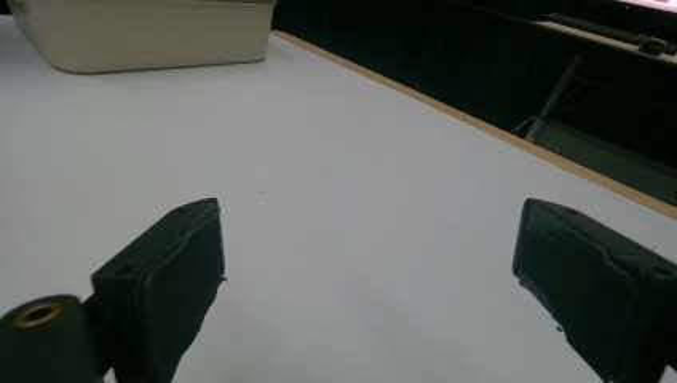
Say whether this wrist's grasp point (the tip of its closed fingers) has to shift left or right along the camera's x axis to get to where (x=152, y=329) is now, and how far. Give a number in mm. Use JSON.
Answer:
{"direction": "left", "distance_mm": 41}

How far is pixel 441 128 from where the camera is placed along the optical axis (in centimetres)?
41.2

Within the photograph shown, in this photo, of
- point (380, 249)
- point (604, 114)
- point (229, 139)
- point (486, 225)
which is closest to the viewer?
point (380, 249)

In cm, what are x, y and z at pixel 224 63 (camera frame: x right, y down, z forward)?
(-14.4, -16.3, 43.9)

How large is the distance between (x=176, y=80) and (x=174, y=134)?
0.121 meters

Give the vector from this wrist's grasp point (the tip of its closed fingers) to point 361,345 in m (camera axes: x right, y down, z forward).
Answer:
(0.003, 0.068, 0.055)

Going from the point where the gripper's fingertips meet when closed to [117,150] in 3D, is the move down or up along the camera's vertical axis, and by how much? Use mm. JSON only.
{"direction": "up", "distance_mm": 36}

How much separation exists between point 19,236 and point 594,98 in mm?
1789

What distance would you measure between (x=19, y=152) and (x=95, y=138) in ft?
0.145

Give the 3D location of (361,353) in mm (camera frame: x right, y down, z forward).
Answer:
(11, 77, 164)

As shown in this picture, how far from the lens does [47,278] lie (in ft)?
0.536

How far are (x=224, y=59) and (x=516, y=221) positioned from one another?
0.379 metres

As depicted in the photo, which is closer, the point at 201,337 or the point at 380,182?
the point at 201,337

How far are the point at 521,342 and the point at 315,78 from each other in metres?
0.387

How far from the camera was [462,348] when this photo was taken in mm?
177

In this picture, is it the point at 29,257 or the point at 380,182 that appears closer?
the point at 29,257

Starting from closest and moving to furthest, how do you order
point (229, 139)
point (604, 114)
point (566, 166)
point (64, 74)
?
1. point (229, 139)
2. point (64, 74)
3. point (566, 166)
4. point (604, 114)

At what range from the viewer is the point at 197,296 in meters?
0.077

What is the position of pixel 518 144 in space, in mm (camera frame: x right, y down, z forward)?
(247, -64, 474)

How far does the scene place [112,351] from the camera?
61 millimetres

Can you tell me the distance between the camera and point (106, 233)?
191 millimetres

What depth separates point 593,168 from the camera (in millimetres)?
1480

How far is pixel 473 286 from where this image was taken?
0.702 feet

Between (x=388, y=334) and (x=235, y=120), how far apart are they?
0.787 ft

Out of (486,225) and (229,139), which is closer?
(486,225)

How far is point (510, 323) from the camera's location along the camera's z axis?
196mm

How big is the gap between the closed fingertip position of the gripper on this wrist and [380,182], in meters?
0.180
